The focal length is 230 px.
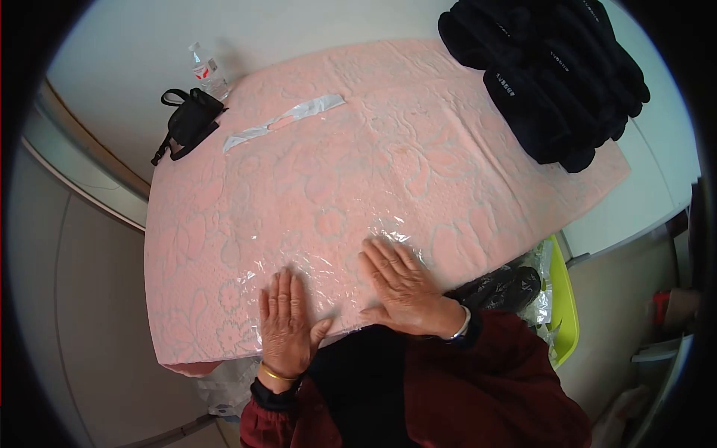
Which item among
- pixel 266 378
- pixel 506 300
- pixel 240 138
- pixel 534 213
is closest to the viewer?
pixel 266 378

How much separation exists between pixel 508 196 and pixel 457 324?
27.2cm

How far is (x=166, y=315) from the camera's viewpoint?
32.7 centimetres

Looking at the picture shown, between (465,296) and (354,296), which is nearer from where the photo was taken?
(354,296)

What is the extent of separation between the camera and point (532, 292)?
0.51 metres

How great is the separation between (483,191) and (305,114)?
410 millimetres

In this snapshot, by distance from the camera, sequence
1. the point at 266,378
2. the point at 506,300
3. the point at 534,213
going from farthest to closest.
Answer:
1. the point at 506,300
2. the point at 534,213
3. the point at 266,378

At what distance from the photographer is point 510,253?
1.122 feet

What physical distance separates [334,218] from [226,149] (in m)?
0.32

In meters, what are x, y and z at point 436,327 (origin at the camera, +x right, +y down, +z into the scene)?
(0.109, 0.128, 0.284)

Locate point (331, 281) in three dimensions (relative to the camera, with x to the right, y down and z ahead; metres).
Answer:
(-0.040, 0.072, 0.346)

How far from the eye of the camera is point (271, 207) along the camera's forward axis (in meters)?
0.39

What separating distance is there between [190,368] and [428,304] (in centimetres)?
52.9

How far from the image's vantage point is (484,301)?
1.626 ft

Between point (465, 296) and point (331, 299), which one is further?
point (465, 296)

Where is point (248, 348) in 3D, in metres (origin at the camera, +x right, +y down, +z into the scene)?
(-0.179, 0.188, 0.311)

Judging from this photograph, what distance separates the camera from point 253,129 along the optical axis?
0.46 meters

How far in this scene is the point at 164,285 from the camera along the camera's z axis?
0.35 meters

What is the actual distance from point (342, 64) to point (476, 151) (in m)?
0.45

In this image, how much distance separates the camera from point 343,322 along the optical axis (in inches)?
12.84

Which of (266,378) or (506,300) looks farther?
(506,300)

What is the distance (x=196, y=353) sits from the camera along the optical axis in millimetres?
304

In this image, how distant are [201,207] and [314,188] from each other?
25.3cm
